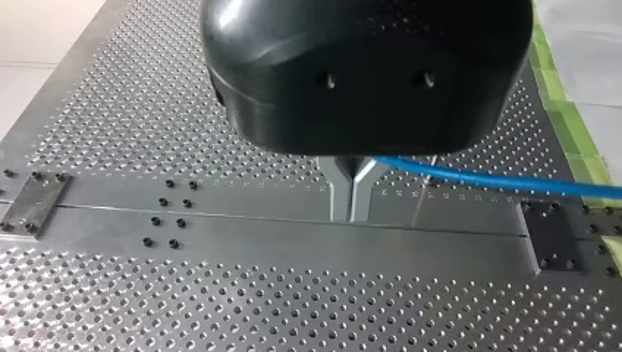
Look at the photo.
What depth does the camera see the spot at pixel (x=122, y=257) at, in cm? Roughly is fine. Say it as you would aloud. fifty-one centimetres
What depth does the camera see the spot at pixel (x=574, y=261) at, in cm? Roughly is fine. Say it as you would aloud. fifty-one centimetres
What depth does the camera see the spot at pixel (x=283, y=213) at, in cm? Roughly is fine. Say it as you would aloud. fifty-five centimetres
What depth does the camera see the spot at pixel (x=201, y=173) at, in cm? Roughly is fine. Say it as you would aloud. fifty-nine centimetres
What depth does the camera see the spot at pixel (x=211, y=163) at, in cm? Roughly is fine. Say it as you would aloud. sixty centimetres
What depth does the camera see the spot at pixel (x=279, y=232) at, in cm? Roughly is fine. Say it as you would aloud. fifty-three centimetres
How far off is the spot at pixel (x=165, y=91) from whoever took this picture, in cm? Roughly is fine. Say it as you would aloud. seventy centimetres
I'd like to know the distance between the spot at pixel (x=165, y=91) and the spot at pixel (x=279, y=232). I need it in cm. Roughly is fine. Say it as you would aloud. thirty-three centimetres
